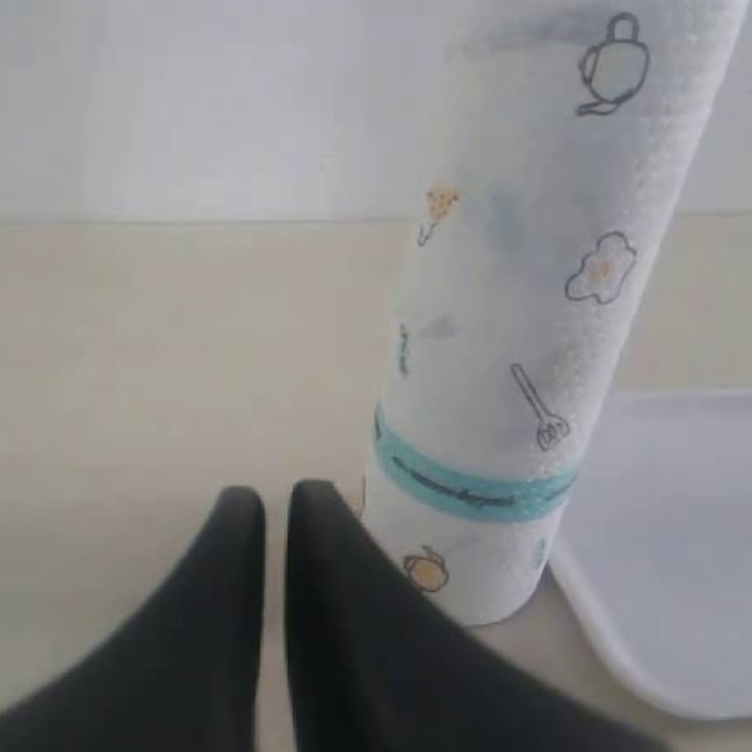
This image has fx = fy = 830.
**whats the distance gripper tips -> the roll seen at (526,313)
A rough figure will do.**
0.17 meters away.

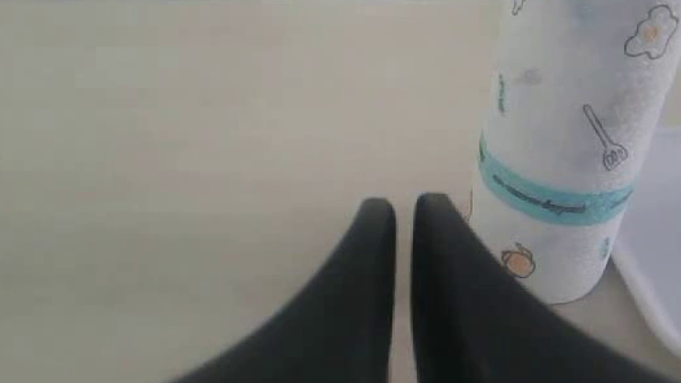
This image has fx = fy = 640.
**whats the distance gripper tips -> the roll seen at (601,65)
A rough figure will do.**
0.17 meters away.

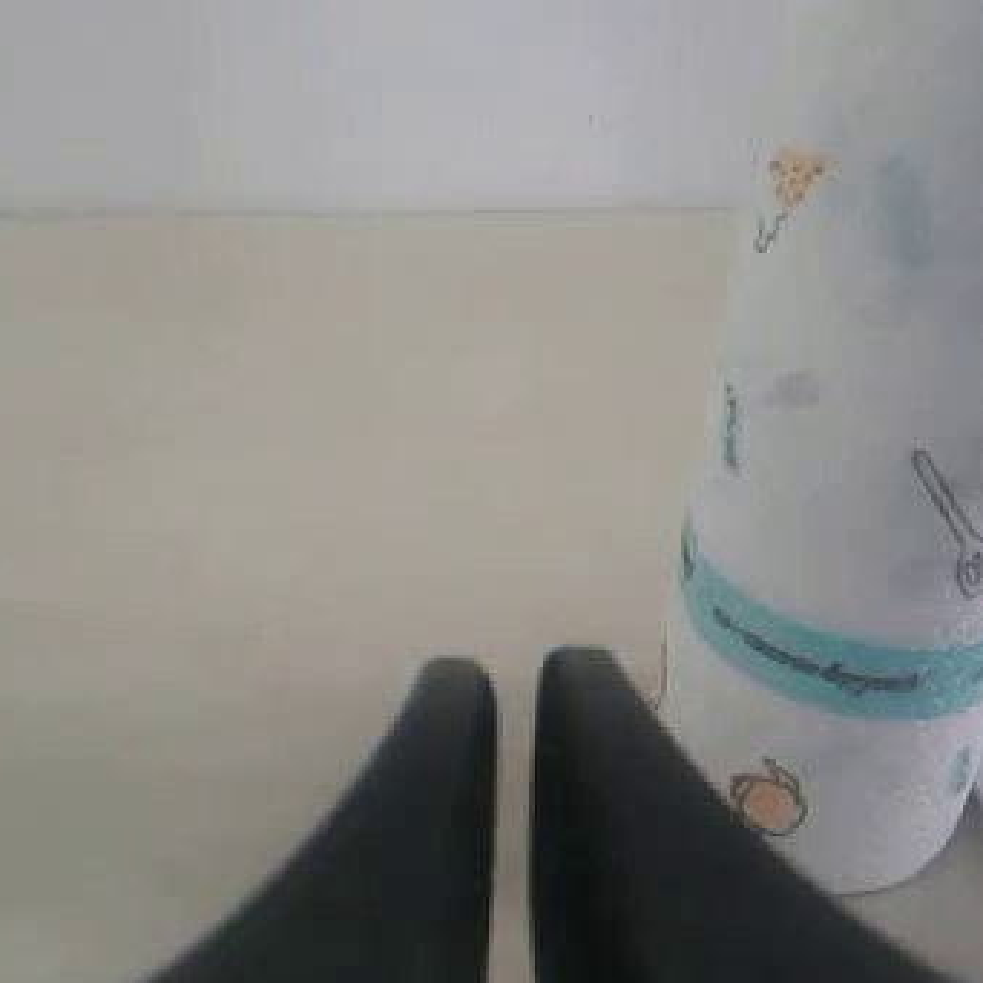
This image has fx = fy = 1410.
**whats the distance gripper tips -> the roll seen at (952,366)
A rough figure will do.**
0.17 meters away.

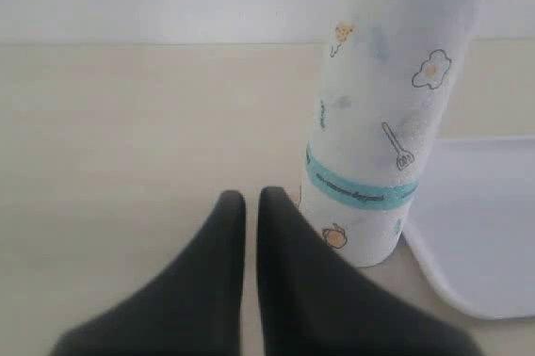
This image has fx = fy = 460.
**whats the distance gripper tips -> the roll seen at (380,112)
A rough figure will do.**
0.17 meters away.

